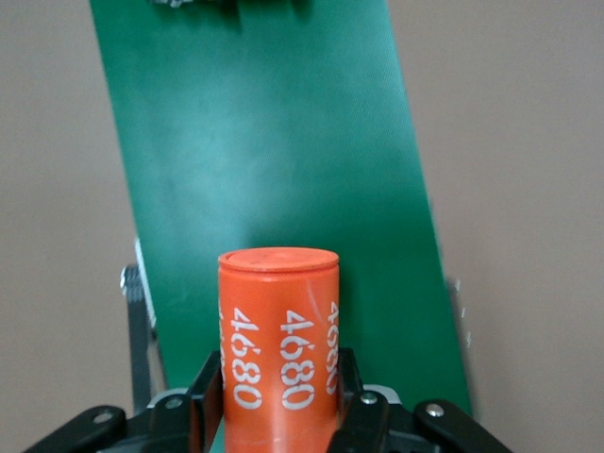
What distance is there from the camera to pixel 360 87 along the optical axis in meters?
0.18

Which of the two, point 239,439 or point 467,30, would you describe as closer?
point 239,439

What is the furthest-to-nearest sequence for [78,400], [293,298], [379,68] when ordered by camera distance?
1. [78,400]
2. [379,68]
3. [293,298]

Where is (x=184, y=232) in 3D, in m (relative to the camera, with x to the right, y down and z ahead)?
(-0.061, 0.001, 0.184)

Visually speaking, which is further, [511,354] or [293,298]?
[511,354]

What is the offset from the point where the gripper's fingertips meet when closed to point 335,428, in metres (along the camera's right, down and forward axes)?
(0.021, 0.008, -0.035)

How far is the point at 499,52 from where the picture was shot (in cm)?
25.9

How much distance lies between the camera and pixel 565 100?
0.26m

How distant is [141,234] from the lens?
0.18 meters

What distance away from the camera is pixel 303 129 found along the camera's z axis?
0.18 metres

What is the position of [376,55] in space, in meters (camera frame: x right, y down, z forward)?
(0.036, -0.089, 0.184)

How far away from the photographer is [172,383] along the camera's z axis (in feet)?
0.61

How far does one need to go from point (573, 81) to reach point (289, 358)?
28.4cm

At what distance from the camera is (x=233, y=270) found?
123mm

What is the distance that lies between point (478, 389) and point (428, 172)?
0.16m

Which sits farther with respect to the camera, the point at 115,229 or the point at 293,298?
the point at 115,229

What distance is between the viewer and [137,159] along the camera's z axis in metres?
0.18

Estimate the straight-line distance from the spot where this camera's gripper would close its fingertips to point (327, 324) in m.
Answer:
0.05

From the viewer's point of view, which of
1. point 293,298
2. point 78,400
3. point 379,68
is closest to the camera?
point 293,298

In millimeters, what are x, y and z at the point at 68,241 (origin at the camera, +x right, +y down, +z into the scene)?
(-165, 7, 253)

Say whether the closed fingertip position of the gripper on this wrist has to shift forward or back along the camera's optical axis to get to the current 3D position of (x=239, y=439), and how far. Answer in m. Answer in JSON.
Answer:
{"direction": "back", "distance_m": 0.039}

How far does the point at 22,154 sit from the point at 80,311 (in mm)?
118

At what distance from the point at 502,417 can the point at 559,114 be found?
21.9cm

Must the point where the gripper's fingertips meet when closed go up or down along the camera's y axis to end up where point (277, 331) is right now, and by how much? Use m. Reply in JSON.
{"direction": "up", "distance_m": 0.030}

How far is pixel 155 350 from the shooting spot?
0.20 metres

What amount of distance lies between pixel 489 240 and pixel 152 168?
22.3 centimetres

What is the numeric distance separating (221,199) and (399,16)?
19.1 cm
